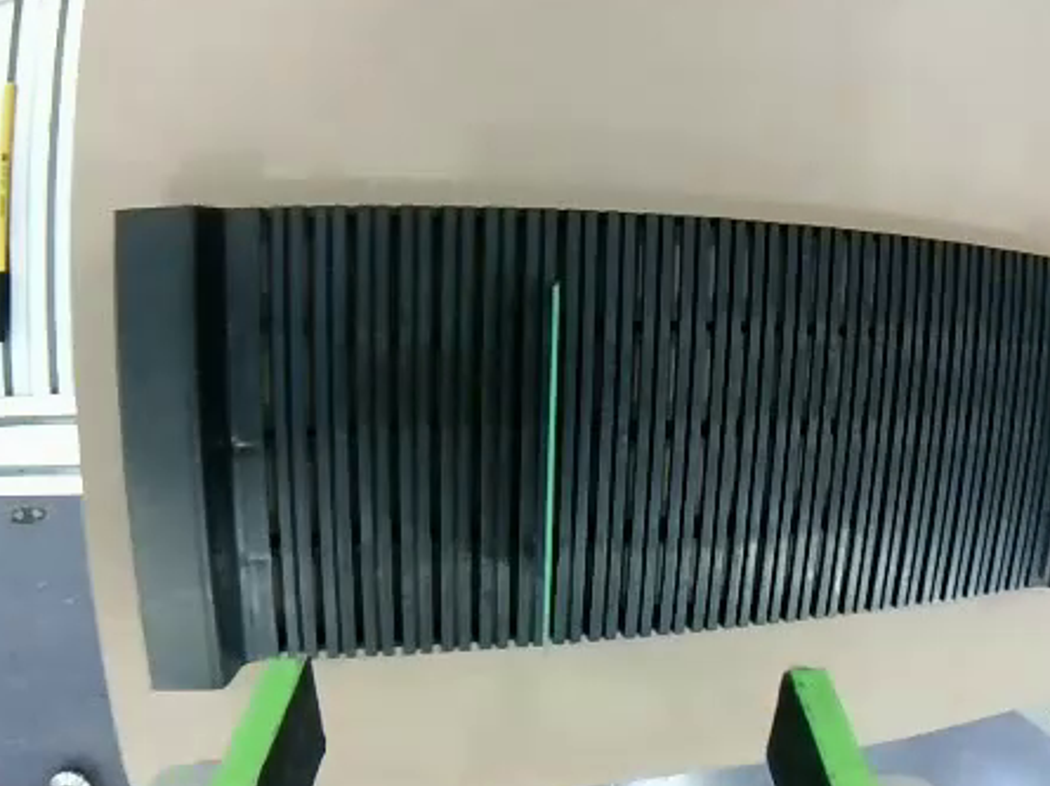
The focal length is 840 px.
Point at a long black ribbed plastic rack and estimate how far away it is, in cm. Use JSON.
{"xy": [421, 430], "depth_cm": 31.8}
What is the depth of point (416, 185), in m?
0.318
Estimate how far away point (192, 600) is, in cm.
28.8
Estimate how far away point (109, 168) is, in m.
0.290
